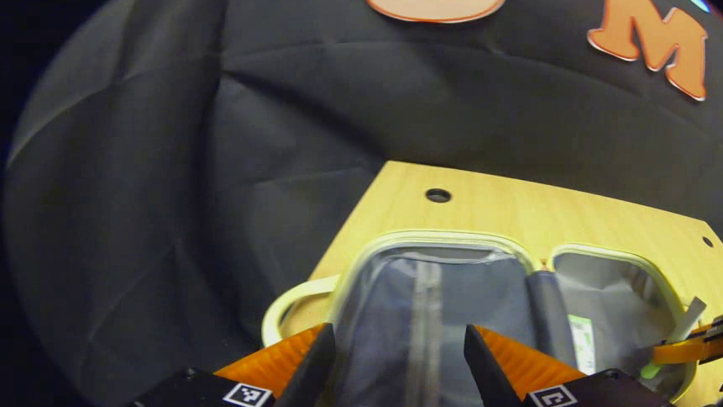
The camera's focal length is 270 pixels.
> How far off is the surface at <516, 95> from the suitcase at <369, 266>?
About 48.6 centimeters, straight-line.
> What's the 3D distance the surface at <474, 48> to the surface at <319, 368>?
Around 60.2 centimeters, point to point.
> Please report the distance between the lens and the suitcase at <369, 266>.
It's 34.5 centimeters away.
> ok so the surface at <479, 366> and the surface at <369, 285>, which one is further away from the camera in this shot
Farther: the surface at <369, 285>
